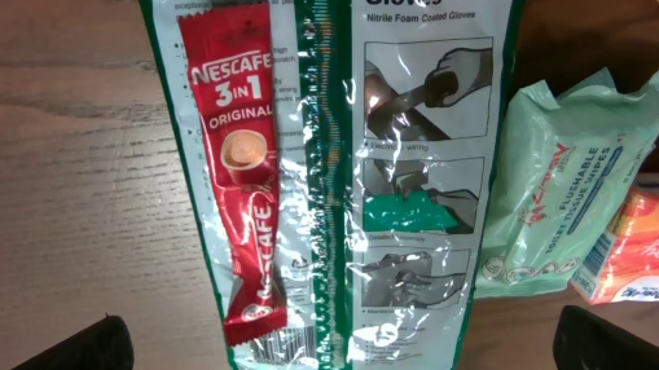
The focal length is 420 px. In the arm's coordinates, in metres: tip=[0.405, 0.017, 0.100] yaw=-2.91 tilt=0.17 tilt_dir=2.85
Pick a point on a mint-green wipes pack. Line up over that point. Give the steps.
Mint-green wipes pack: at (571, 185)
Spot straight below the gripper: (302, 166)
Error right in the image ≈ 0.115 m
Error up in the image ≈ -0.009 m
Image right, in the arm's axes = (cos(yaw), sin(yaw)) = (cos(-2.91), sin(-2.91)) = (-0.973, -0.230)
Image up, in the arm's axes = (-sin(yaw), cos(yaw)) = (0.230, -0.973)
Move = error right × image right + error up × image up = 0.115 × (-0.973, -0.230) + (-0.009) × (0.230, -0.973) = (-0.114, -0.018) m
Target = tip + move = (0.405, 0.017) + (-0.114, -0.018) = (0.291, -0.001) m
Distance to move = √((-0.114)² + (-0.018)²) = 0.115 m
Lined up before moving (within 0.02 m)? 0.115 ≥ 0.02, so no
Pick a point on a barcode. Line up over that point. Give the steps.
Barcode: at (284, 347)
Spot straight below the gripper: (302, 166)
Error right in the image ≈ -0.014 m
Error up in the image ≈ -0.113 m
Image right, in the arm's axes = (cos(yaw), sin(yaw)) = (cos(-2.91), sin(-2.91)) = (-0.973, -0.230)
Image up, in the arm's axes = (-sin(yaw), cos(yaw)) = (0.230, -0.973)
Move = error right × image right + error up × image up = -0.014 × (-0.973, -0.230) + (-0.113) × (0.230, -0.973) = (-0.012, 0.113) m
Target = tip + move = (0.405, 0.017) + (-0.012, 0.113) = (0.393, 0.130) m
Distance to move = √((-0.012)² + 0.113²) = 0.114 m
Lined up before moving (within 0.02 m)? 0.114 ≥ 0.02, so no
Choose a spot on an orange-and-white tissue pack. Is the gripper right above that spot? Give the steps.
Orange-and-white tissue pack: at (655, 243)
Spot straight below the gripper: (302, 166)
Error right in the image ≈ 0.175 m
Error up in the image ≈ -0.047 m
Image right, in the arm's axes = (cos(yaw), sin(yaw)) = (cos(-2.91), sin(-2.91)) = (-0.973, -0.230)
Image up, in the arm's axes = (-sin(yaw), cos(yaw)) = (0.230, -0.973)
Move = error right × image right + error up × image up = 0.175 × (-0.973, -0.230) + (-0.047) × (0.230, -0.973) = (-0.181, 0.005) m
Target = tip + move = (0.405, 0.017) + (-0.181, 0.005) = (0.224, 0.022) m
Distance to move = √((-0.181)² + 0.005²) = 0.181 m
Lined up (within 0.02 m)? 0.181 ≥ 0.02, so no
